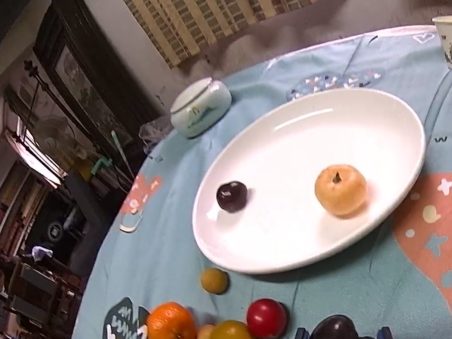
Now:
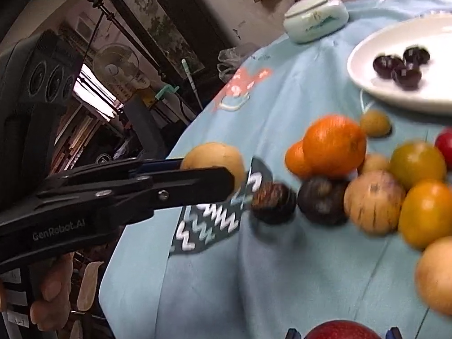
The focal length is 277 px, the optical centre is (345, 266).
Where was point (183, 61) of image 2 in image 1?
[113, 133]
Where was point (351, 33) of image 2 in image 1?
[227, 126]
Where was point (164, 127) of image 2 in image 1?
[106, 195]
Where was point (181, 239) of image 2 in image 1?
out of view
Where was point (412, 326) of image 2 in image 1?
out of view
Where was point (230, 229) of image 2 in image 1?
out of view
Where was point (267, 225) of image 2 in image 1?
out of view
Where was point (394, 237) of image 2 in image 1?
out of view
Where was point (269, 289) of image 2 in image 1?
out of view
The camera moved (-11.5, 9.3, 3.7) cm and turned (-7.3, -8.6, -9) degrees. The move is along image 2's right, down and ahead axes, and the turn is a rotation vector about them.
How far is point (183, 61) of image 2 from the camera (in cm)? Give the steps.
Match in image 1: (113, 133)
Lens distortion: too large to triangulate
Estimated depth ≈ 109.5 cm
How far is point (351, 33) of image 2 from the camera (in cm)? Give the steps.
Match in image 1: (227, 126)
Lens distortion: too large to triangulate
Estimated depth ≈ 36.8 cm
